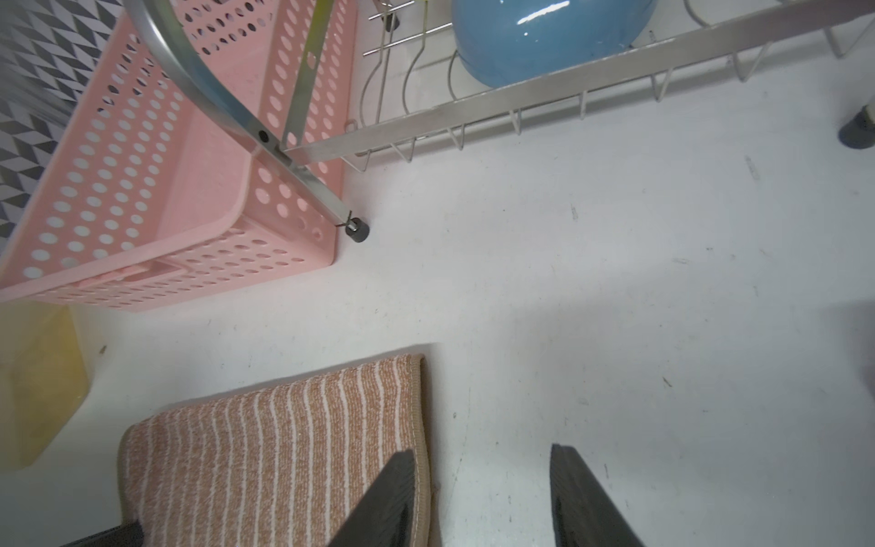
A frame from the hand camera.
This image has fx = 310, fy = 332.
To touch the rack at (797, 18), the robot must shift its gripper 12.9 centimetres right, 11.9 centimetres up and 8.1 centimetres forward.
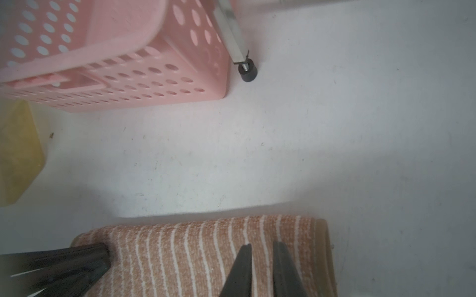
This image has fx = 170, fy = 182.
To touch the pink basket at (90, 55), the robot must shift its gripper 9.3 centimetres left, 9.2 centimetres up and 5.0 centimetres forward.
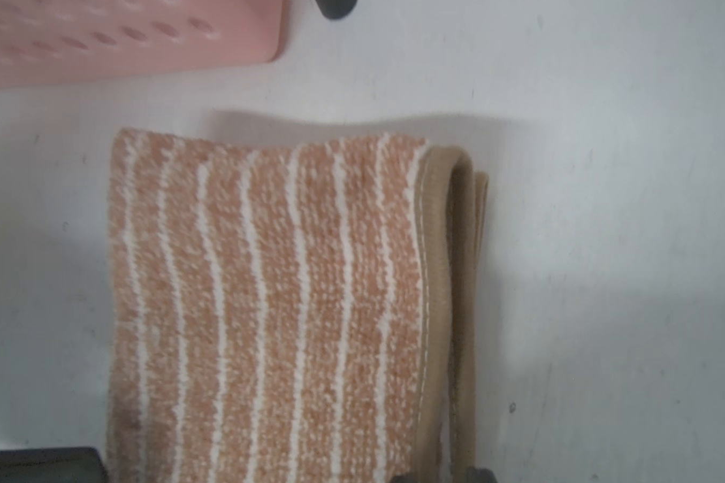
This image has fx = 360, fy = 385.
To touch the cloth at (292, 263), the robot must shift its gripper 3.2 centimetres left, 4.3 centimetres up and 3.5 centimetres forward.
